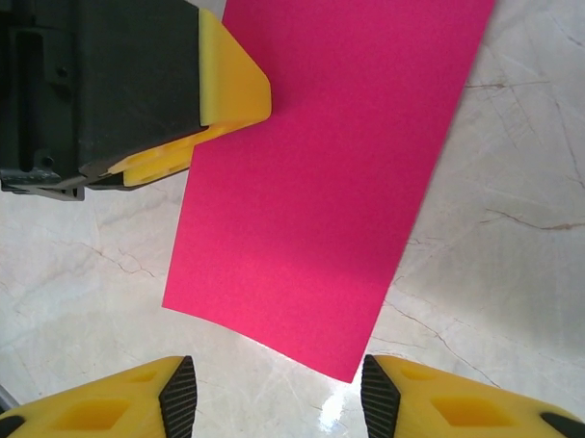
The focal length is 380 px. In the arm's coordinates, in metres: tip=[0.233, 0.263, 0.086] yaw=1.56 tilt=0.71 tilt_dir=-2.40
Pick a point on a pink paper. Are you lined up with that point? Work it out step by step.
Pink paper: pixel (303, 199)
Going straight down, the gripper lands at: (369, 320)
Error right in the image ~ -0.030 m
Error up in the image ~ 0.053 m
Image right, in the arm's axes = (cos(yaw), sin(yaw)) = (cos(1.56), sin(1.56)) = (0.011, 1.000)
Image up, in the arm's axes = (-sin(yaw), cos(yaw)) = (-1.000, 0.011)
Move = error right * image right + error up * image up = -0.030 * (0.011, 1.000) + 0.053 * (-1.000, 0.011) = (-0.053, -0.029) m
Target = tip + move = (0.233, 0.263) + (-0.053, -0.029) = (0.180, 0.234) m
Length of the move = sqrt((-0.053)**2 + (-0.029)**2) = 0.060 m
Lined up (within 0.02 m)? 0.060 >= 0.02, so no
